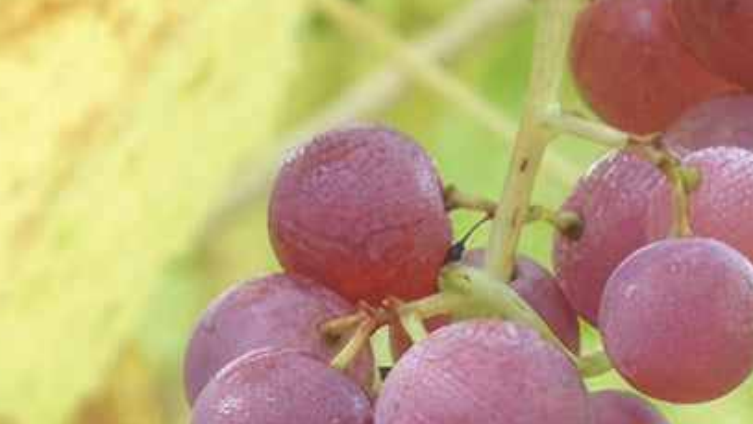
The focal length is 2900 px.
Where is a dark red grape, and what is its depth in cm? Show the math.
Pixel: (361, 213)
Opposite edges: (283, 160), (439, 269)
Apparent size = √((439 - 283)² + (269 - 160)²) = 190 px
Real size ≈ 1.6 cm
Distance = focal length · real size / apparent size = 2900 · 1.6 / 190 = 24.4 cm
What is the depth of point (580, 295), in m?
0.252
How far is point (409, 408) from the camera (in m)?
0.228
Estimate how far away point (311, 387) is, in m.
0.237
